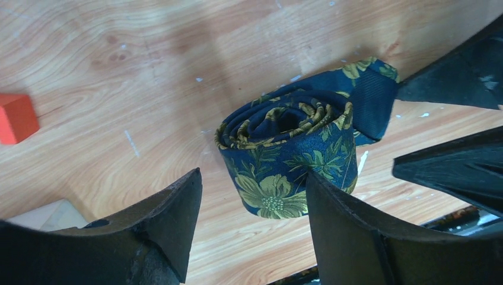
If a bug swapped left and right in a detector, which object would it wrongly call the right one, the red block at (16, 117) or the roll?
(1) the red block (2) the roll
1
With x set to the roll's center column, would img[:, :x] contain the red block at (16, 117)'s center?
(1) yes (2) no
1
